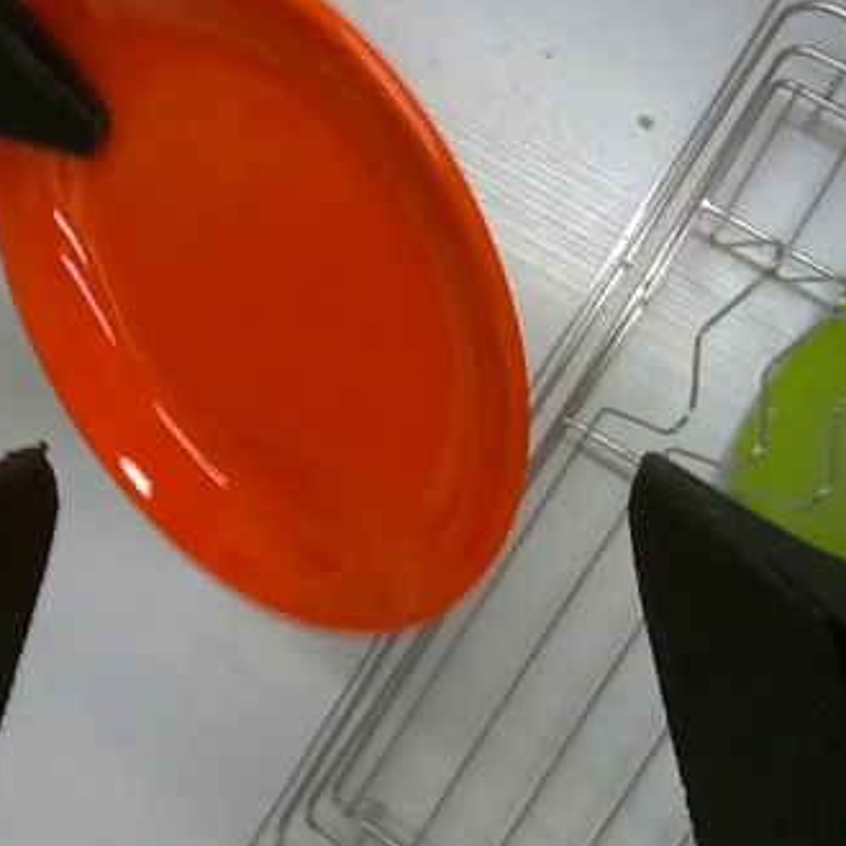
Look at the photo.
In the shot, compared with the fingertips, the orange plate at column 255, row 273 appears higher.
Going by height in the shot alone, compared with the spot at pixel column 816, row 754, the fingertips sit higher.
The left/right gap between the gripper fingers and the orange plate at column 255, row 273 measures 2.1 cm left.
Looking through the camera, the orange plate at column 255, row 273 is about 21.0 cm away.
